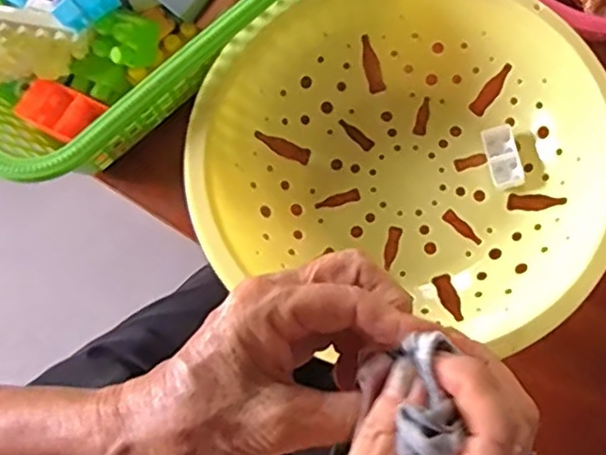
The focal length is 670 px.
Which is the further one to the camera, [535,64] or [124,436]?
[535,64]

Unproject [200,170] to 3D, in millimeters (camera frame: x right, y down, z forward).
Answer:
(-56, -34, 394)

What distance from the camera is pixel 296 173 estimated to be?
452 millimetres

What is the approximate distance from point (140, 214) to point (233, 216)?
662 mm

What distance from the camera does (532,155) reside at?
0.43 metres

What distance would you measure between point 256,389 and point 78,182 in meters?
0.81

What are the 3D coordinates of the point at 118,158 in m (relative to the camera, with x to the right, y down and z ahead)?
(-0.118, -0.047, 0.462)

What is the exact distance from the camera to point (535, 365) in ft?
1.28

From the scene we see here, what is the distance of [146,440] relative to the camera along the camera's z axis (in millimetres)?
278

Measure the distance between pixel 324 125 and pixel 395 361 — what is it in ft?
0.74

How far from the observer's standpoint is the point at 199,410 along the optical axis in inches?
10.65

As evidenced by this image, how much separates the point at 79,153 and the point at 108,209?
2.178 ft

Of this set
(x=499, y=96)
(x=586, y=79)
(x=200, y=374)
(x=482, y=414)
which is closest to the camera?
(x=482, y=414)

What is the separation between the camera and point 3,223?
41.31 inches

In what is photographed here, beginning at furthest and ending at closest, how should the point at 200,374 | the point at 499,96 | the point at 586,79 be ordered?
the point at 499,96 → the point at 586,79 → the point at 200,374

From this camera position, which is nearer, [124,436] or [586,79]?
[124,436]

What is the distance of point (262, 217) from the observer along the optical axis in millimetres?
426

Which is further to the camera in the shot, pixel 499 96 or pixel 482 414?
pixel 499 96

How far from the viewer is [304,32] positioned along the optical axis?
0.43m

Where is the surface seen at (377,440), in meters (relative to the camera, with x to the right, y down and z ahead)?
(0.029, 0.080, 0.260)

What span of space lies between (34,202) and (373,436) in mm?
877

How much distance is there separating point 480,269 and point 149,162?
0.23 m

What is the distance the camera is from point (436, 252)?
428 millimetres
